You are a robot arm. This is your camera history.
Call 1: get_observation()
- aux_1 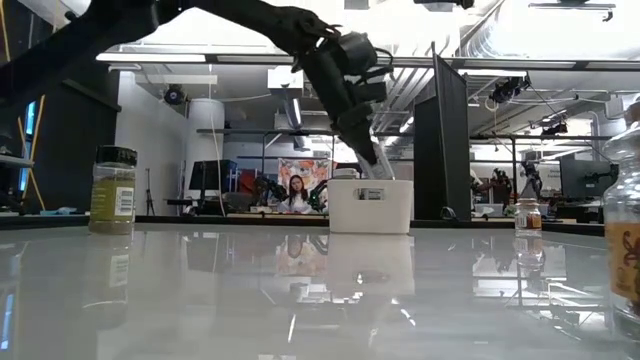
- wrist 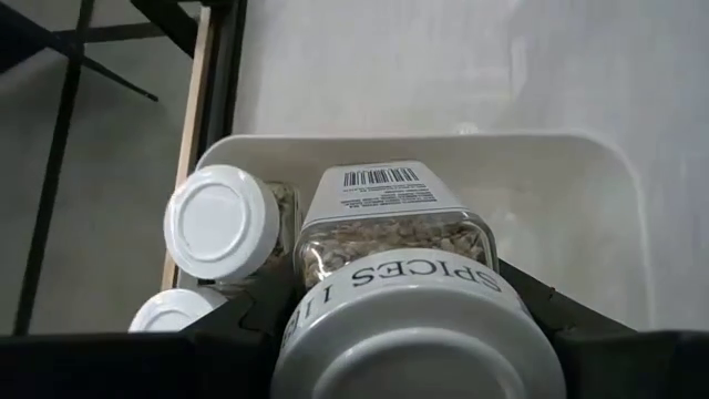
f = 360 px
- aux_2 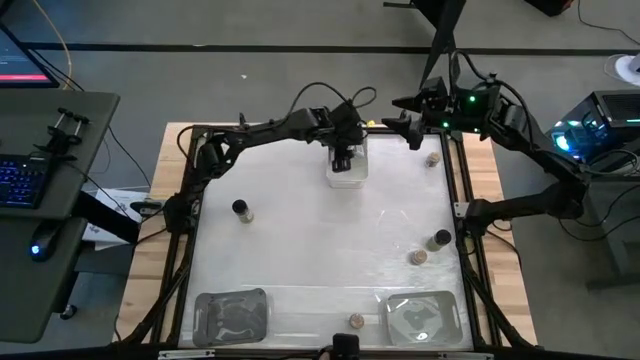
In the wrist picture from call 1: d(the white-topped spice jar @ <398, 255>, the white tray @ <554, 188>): 6.8 in.
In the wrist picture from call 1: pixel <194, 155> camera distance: 9.9 in.
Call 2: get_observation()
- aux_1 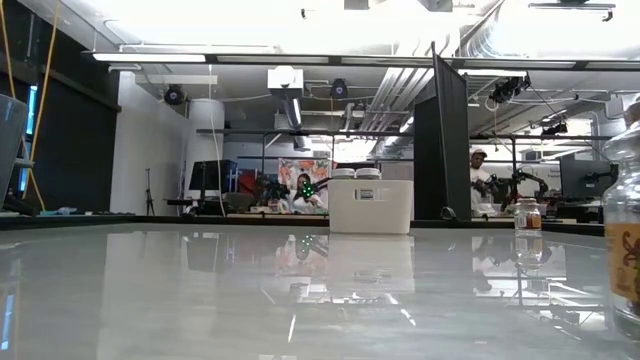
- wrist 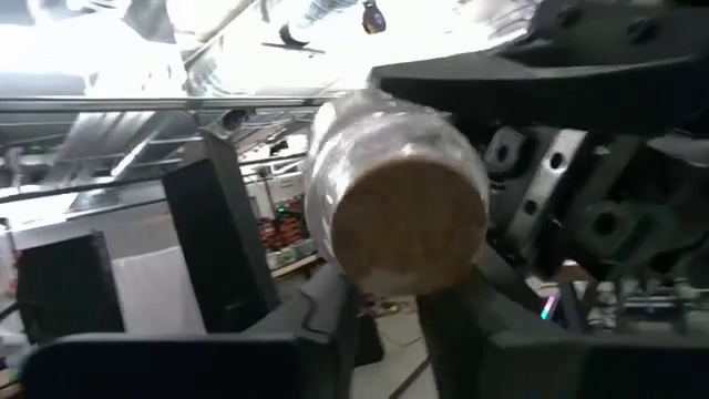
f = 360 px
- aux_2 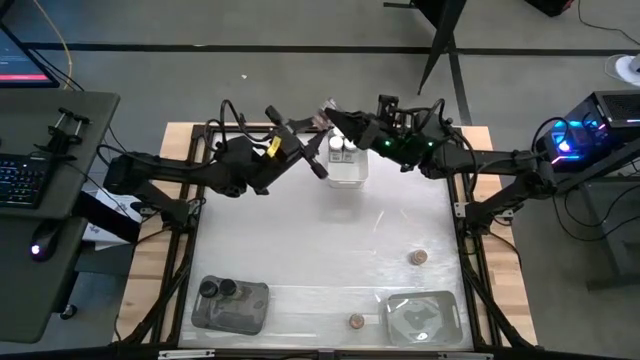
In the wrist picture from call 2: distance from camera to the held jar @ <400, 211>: 2.6 in.
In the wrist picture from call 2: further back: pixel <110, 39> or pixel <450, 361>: Pixel <110, 39>.
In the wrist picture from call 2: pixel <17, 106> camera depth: 107.3 in.
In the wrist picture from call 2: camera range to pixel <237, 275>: 64.8 in.
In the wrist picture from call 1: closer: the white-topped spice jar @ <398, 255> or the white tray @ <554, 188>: The white-topped spice jar.
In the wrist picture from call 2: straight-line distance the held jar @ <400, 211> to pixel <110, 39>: 125.3 in.
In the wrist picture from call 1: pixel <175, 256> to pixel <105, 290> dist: 57.2 in.
